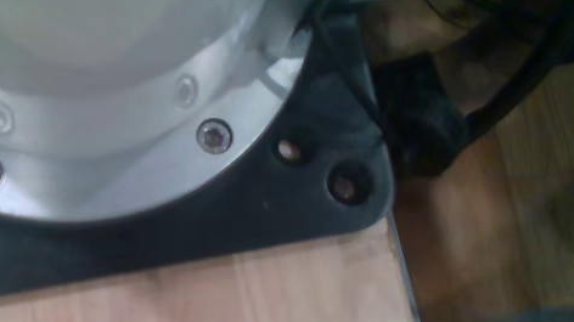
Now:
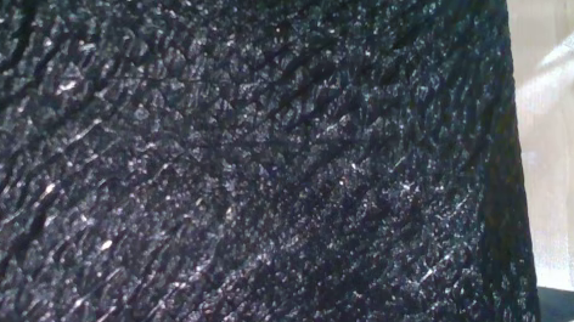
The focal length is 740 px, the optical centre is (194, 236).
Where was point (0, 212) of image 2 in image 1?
out of view
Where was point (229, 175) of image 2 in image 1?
out of view
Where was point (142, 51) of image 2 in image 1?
out of view
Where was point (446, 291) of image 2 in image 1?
out of view
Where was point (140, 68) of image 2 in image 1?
out of view
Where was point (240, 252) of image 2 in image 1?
out of view
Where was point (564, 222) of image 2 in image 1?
out of view
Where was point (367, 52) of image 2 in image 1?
out of view
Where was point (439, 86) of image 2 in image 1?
out of view
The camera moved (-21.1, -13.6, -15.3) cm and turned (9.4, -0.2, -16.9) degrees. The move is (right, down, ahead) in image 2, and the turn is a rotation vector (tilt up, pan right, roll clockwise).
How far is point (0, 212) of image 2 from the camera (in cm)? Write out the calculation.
Match in image 1: out of view, so can't triangulate
Depth: about 24.5 cm
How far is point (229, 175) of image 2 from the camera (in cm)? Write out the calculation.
Match in image 1: out of view, so can't triangulate
Depth: about 26.1 cm
